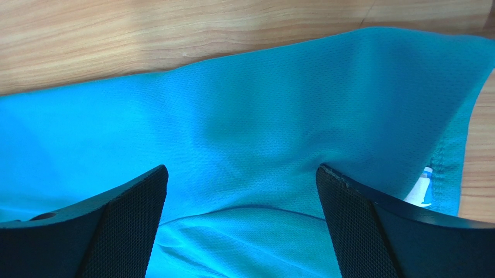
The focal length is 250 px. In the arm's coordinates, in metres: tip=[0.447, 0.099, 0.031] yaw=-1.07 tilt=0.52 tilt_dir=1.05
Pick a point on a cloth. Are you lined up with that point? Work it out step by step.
Cloth: at (353, 100)
Where the gripper would land: (245, 163)
Offset right in the picture ≈ 0.055 m
Offset up in the picture ≈ 0.043 m
Picture right, in the arm's axes = (cos(yaw), sin(yaw)) = (cos(-1.07), sin(-1.07)) = (0.480, -0.877)
Picture up, in the arm's axes = (-sin(yaw), cos(yaw)) = (0.877, 0.480)
Move = offset right · picture right + offset up · picture up = 0.055 · (0.480, -0.877) + 0.043 · (0.877, 0.480) = (0.064, -0.028) m
Goal = tip + move = (0.447, 0.099) + (0.064, -0.028) = (0.511, 0.071) m
Distance to move = √(0.064² + (-0.028)²) = 0.070 m
Lined up (within 0.02 m)? 0.070 ≥ 0.02, so no
